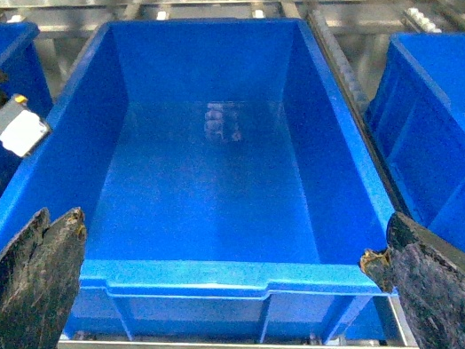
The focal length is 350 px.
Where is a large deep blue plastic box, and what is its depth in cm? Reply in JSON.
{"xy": [204, 144], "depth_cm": 65.1}
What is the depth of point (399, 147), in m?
0.518
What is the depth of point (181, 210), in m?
0.534
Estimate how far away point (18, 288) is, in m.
0.071
